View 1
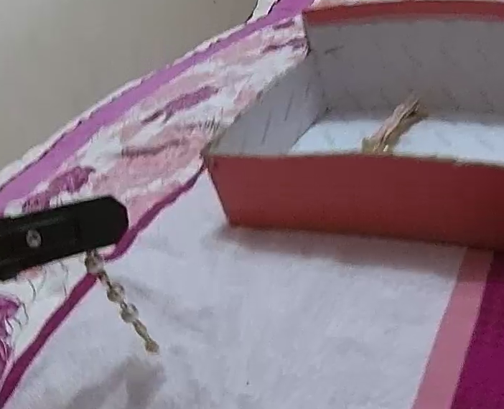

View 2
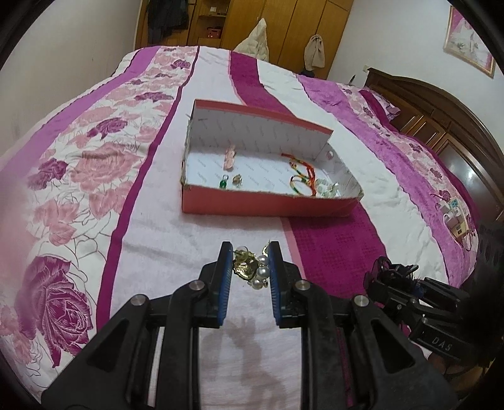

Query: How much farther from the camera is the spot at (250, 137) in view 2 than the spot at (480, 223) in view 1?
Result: 176 millimetres.
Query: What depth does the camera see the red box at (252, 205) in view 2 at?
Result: 228 millimetres.
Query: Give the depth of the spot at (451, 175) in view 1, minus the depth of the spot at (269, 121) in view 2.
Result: -161 millimetres.
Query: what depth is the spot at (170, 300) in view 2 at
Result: 67 millimetres.
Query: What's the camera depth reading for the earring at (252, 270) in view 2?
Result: 110 millimetres.
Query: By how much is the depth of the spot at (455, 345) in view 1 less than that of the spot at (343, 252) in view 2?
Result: 104 millimetres.
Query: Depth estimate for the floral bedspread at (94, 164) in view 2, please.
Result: 236 millimetres.
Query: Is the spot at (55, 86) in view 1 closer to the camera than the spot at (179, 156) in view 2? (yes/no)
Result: No.
